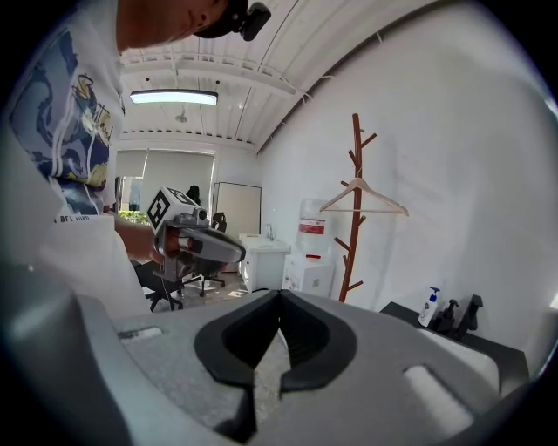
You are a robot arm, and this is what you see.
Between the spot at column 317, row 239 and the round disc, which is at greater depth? No round disc in view, so I can't say.
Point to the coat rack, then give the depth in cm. column 355, row 234, 56 centimeters
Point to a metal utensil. This photo doesn't show any metal utensil.
